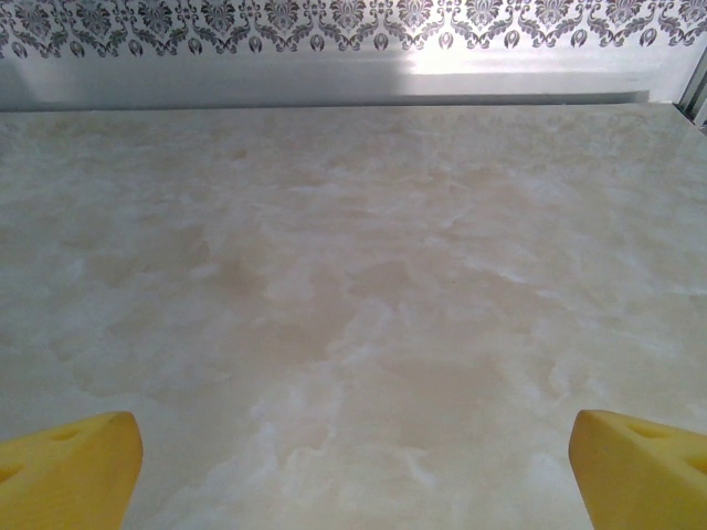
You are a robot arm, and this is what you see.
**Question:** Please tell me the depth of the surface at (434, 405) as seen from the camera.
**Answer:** 0.191 metres

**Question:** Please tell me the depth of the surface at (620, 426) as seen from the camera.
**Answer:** 0.080 metres

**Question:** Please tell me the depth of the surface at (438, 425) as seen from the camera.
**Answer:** 0.184 metres

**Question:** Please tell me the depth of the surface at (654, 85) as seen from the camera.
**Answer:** 0.413 metres

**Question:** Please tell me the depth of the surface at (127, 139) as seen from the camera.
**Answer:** 0.373 metres

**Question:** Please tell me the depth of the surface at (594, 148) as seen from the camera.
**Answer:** 0.336 metres

